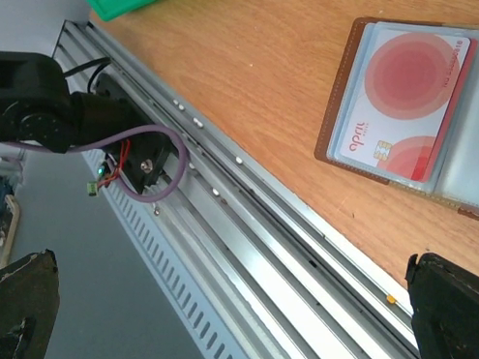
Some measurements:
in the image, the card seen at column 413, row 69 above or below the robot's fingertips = above
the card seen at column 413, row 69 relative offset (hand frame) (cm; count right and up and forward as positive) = (11, 1, 15)
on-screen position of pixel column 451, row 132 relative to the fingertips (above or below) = above
